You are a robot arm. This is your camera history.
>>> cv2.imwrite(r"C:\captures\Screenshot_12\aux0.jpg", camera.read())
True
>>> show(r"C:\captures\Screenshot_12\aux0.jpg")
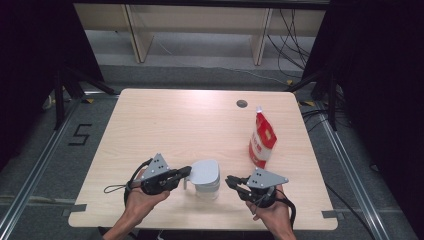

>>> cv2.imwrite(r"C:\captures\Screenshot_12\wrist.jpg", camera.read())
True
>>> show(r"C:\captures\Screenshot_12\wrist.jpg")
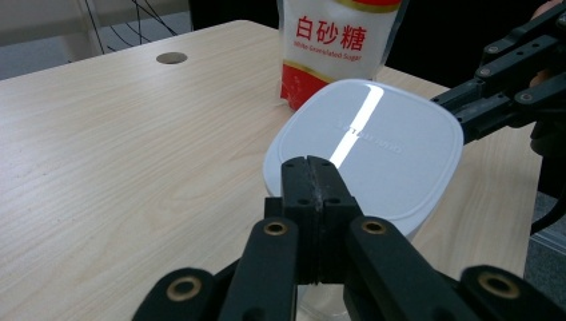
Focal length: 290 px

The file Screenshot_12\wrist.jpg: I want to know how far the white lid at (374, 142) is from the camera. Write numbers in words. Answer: Thirteen centimetres.
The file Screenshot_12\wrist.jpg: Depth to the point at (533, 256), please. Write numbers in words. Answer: Ninety-nine centimetres.
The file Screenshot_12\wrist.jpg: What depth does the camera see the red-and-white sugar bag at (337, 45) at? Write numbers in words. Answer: Twenty-nine centimetres.
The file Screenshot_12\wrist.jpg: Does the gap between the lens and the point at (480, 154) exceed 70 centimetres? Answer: No.
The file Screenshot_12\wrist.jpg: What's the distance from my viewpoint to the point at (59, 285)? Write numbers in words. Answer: Nineteen centimetres.
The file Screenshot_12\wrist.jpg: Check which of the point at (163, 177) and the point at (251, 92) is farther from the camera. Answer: The point at (251, 92).
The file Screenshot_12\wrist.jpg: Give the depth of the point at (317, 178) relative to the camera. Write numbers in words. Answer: Nine centimetres.
